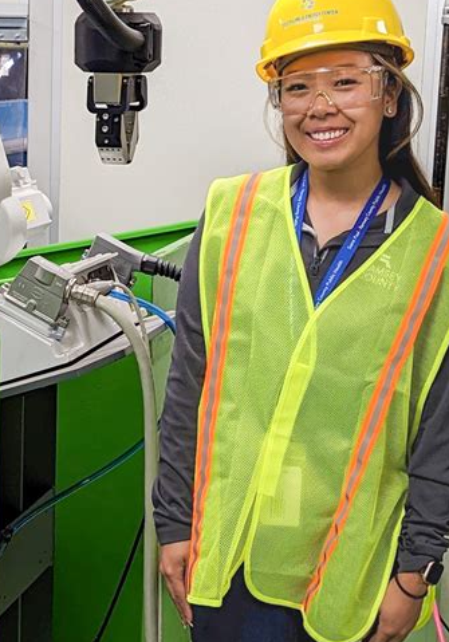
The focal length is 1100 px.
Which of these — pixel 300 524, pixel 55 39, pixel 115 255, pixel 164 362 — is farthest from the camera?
pixel 55 39

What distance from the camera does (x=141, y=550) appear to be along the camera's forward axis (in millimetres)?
2406

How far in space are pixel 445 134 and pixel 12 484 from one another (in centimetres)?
121

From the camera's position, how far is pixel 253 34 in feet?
9.91

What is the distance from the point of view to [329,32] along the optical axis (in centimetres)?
158

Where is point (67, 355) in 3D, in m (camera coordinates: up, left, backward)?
(-0.05, 0.24, -1.68)

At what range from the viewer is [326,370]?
1562 millimetres

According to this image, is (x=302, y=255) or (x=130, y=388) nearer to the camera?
(x=302, y=255)

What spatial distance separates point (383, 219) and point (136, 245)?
1.01 m

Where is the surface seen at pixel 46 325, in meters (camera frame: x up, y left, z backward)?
(-0.01, 0.28, -1.70)

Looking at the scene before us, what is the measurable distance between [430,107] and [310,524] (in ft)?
4.01

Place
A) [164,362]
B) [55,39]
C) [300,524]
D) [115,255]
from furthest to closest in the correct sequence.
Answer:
[55,39], [164,362], [115,255], [300,524]

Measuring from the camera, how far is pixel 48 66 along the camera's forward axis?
123 inches

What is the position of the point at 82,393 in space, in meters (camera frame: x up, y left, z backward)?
(-0.15, 0.30, -2.35)

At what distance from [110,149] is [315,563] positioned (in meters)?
0.74

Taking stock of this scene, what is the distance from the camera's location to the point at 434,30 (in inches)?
95.5

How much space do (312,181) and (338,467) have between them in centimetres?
43

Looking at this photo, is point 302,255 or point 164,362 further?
point 164,362

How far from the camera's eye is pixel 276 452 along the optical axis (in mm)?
1573

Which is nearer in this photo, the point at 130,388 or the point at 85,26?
the point at 85,26

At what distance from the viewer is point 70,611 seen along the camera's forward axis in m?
2.45

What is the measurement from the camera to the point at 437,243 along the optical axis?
1604mm

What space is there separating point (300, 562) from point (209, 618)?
17 centimetres
